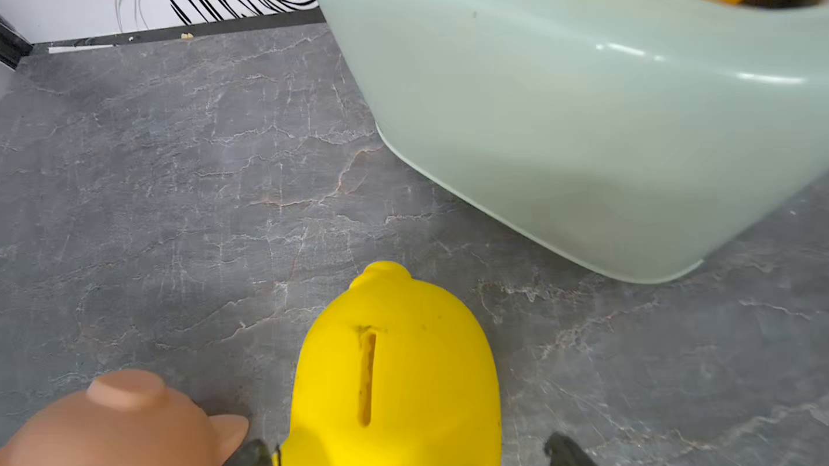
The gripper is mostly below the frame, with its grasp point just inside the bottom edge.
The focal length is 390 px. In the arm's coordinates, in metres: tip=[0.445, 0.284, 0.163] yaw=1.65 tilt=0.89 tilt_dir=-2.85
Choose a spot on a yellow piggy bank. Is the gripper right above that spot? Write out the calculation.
Yellow piggy bank: pixel (390, 452)
Where the gripper would land: (446, 441)
Gap right in the image: about -0.019 m
Gap up in the image: about -0.003 m
Image right, in the arm's axes = (cos(yaw), sin(yaw)) = (cos(1.65), sin(1.65)) = (-0.079, 0.997)
Image up, in the arm's axes = (-sin(yaw), cos(yaw)) = (-0.997, -0.079)
Move = gap right * image right + gap up * image up = -0.019 * (-0.079, 0.997) + (-0.003) * (-0.997, -0.079) = (0.004, -0.019) m
New position = tip + move = (0.445, 0.284) + (0.004, -0.019) = (0.449, 0.265) m
Distance to move = sqrt(0.004^2 + (-0.019)^2) = 0.019 m
Lined up (within 0.02 m)? 0.019 < 0.02, so yes
